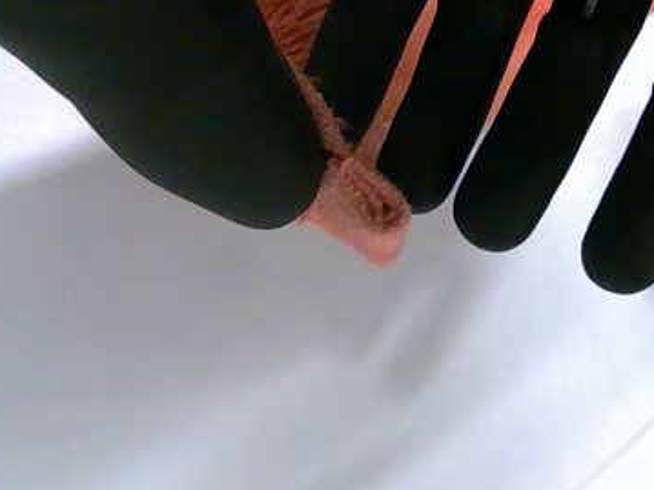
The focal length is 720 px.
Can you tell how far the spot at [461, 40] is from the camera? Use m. 0.131
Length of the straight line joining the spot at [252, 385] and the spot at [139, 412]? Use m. 0.030
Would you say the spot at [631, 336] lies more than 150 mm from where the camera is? yes
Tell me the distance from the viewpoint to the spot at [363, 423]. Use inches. 8.1
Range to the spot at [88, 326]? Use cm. 18.5
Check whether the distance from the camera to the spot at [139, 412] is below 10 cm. no
